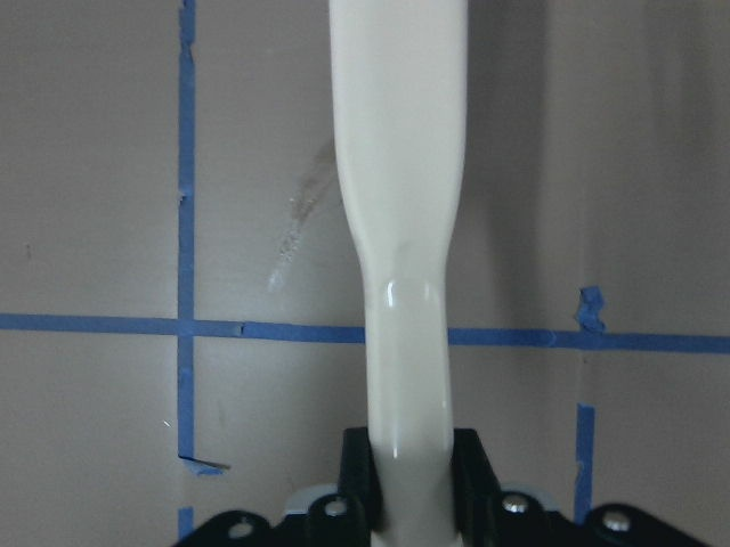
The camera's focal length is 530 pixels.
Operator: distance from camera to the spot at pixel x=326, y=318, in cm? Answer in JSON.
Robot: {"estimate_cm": 31.8}
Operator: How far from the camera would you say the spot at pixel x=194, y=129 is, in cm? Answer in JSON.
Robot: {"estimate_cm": 32.0}
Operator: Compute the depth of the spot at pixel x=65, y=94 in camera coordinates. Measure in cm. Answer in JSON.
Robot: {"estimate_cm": 32.6}
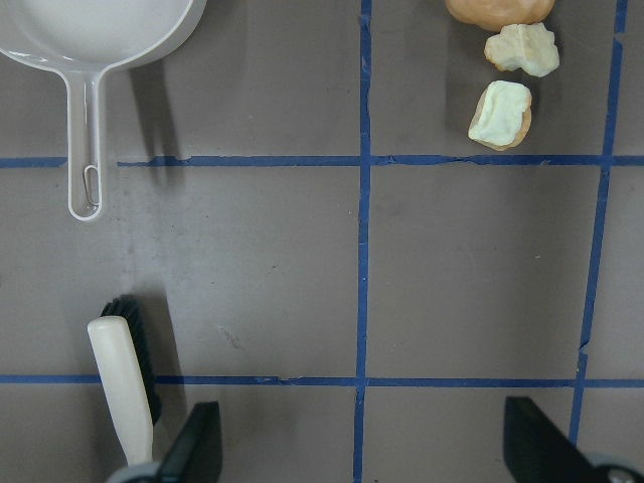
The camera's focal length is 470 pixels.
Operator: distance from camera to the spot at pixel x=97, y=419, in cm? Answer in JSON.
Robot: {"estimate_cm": 52.9}
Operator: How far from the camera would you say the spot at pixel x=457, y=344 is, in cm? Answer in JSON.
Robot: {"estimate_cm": 50.0}
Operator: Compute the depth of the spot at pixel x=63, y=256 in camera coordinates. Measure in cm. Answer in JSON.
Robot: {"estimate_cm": 49.3}
